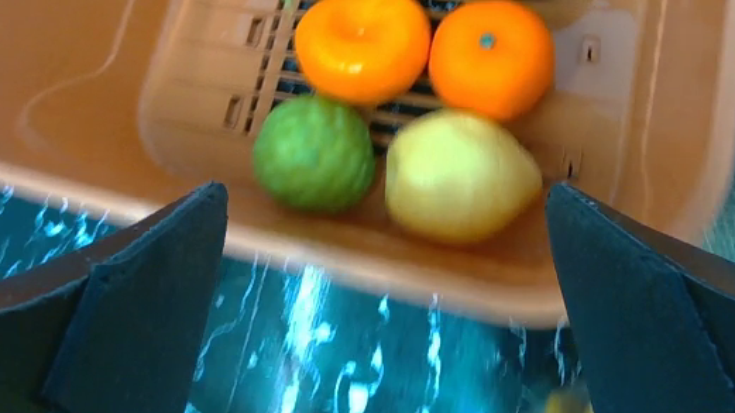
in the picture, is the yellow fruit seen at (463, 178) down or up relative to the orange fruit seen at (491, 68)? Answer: down
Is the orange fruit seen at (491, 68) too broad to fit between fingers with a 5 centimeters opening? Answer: yes
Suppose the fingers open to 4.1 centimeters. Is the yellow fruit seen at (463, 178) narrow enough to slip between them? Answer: no
